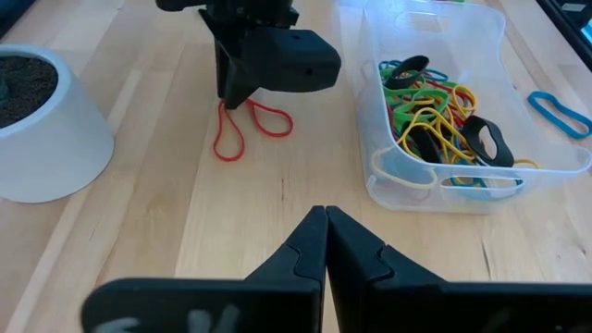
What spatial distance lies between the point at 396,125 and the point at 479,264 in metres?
0.131

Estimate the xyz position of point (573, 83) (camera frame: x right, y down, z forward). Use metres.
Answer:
(0.339, -0.106, 0.366)

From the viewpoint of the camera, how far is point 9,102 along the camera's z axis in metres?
0.197

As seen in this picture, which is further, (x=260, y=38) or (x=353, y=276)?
(x=260, y=38)

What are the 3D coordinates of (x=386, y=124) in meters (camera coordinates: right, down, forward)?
(0.056, -0.029, 0.193)

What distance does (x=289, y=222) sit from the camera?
0.782 ft

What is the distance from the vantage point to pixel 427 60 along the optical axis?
1.002 feet

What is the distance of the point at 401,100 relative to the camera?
29.1 centimetres

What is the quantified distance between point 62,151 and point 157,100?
108mm

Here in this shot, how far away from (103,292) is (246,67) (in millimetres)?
198

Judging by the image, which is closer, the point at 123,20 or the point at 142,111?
the point at 142,111

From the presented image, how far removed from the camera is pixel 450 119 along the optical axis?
0.909ft

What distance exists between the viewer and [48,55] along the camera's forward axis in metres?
0.218

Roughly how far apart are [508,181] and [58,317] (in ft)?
1.069

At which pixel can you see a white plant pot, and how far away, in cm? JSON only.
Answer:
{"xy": [46, 139], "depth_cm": 19.7}

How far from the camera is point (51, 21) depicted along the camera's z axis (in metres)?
0.355

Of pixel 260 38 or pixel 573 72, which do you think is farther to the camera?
pixel 573 72

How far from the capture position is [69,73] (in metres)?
0.212
